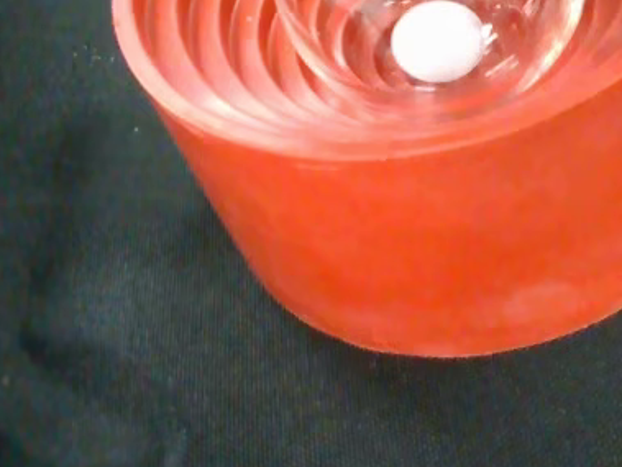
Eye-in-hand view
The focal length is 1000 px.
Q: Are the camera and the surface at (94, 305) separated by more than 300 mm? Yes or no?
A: No
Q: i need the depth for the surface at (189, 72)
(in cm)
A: 14.6 cm
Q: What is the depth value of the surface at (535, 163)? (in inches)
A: 4.8 in
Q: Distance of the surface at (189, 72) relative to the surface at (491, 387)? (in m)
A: 0.065 m
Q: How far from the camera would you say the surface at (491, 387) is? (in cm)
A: 15.3 cm
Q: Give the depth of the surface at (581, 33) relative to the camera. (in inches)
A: 5.6 in
